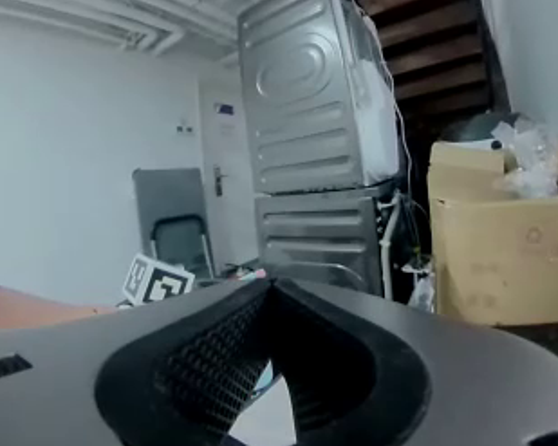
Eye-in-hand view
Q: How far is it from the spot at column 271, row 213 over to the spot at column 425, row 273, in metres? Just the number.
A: 0.680
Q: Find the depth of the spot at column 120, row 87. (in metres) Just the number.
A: 1.967
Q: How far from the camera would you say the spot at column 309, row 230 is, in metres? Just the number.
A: 1.020
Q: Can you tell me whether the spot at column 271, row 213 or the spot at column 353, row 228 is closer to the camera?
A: spot at column 353, row 228
